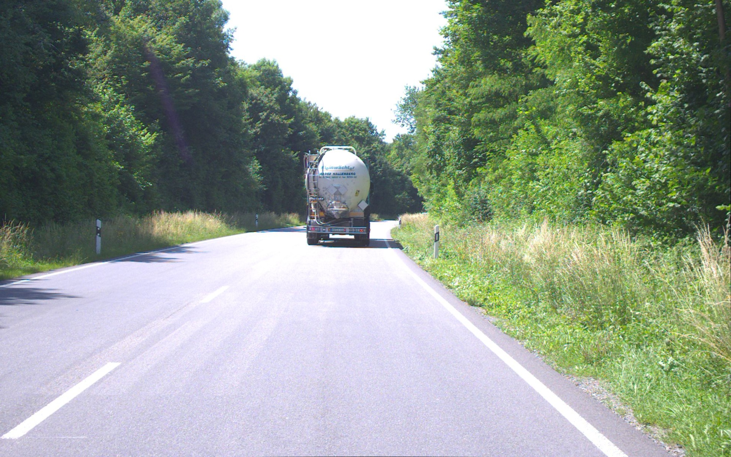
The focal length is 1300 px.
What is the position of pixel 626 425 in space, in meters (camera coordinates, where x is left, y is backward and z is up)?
(-1.86, -9.22, -1.42)

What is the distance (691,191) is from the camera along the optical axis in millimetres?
23368

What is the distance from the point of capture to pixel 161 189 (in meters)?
70.8

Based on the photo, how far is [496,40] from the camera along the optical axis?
47.6 metres

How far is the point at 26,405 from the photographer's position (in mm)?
9852

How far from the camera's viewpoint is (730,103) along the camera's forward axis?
67.1ft

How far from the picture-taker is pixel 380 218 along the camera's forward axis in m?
51.7

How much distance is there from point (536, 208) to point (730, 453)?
35.6 meters

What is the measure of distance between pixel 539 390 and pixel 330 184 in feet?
127

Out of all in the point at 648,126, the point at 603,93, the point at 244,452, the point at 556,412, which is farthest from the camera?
the point at 603,93

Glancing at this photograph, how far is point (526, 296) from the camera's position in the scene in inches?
826

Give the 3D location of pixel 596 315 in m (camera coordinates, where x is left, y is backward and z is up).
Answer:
(-2.88, -16.12, -1.12)

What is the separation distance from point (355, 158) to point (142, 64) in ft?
105

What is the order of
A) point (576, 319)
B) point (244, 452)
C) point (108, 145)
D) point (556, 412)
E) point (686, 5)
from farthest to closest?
point (108, 145), point (686, 5), point (576, 319), point (556, 412), point (244, 452)

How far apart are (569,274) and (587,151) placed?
1990cm

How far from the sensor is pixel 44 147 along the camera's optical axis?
1779 inches

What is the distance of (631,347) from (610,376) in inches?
75.5

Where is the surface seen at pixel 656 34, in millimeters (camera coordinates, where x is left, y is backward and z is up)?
(-6350, -28278, 4078)

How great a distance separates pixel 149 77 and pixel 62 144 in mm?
30550

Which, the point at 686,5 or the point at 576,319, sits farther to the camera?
the point at 686,5

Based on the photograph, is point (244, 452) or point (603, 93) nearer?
point (244, 452)

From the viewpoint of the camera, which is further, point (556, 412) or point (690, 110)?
point (690, 110)

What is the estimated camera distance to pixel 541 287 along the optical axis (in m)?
20.1
